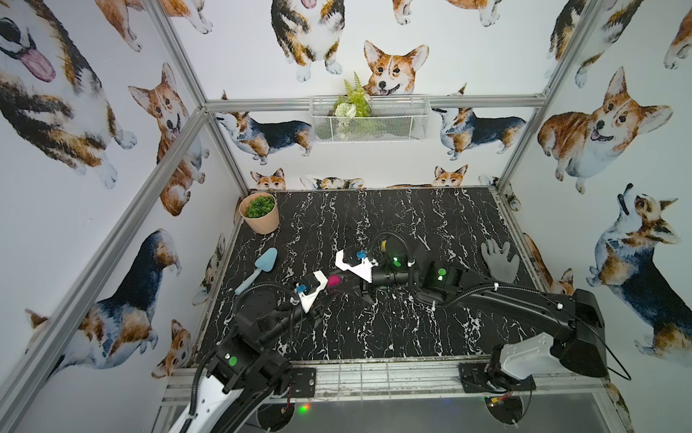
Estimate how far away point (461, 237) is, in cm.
107.1
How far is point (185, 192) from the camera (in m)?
0.840
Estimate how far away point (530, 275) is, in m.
0.974
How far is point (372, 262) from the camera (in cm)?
54.8
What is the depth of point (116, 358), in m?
0.595
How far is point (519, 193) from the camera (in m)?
1.198
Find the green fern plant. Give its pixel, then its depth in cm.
(354, 103), 83.9 cm
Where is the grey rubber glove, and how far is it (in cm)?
(499, 264), 97.9 cm
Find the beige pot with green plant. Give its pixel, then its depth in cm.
(259, 211), 101.2 cm
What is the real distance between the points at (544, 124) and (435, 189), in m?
0.475
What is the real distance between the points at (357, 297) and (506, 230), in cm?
78.9
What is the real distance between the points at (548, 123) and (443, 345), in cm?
85.1
